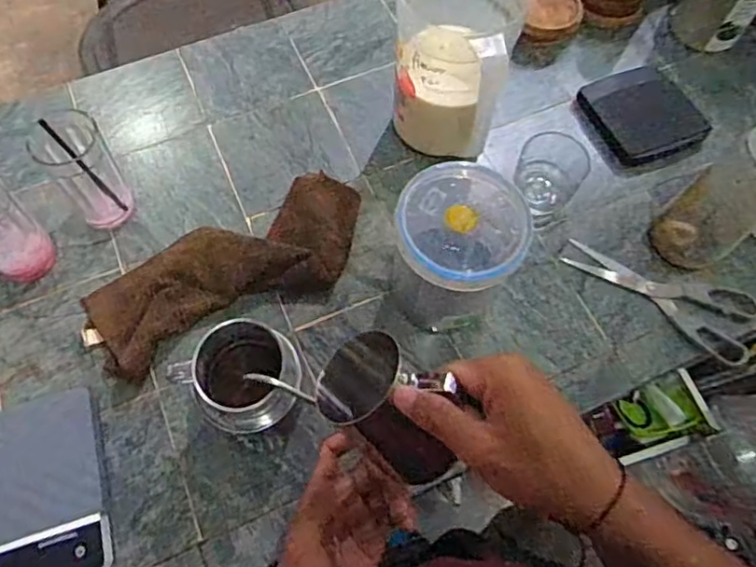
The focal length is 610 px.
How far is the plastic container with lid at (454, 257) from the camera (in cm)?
58.7
